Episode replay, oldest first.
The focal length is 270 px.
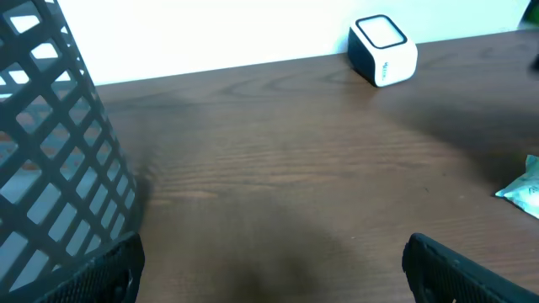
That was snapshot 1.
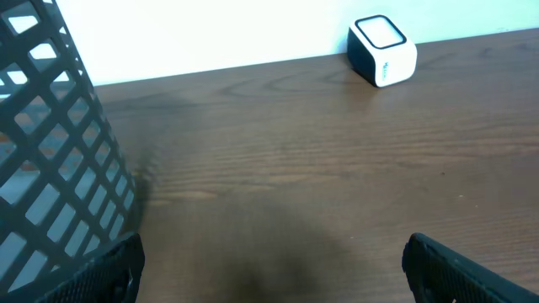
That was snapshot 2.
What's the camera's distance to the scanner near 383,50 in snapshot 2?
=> Roughly 45.0 centimetres from the viewpoint.
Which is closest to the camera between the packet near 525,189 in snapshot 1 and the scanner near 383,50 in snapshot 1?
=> The packet is nearer.
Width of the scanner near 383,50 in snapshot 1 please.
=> About 13.7 centimetres, judging by the image.
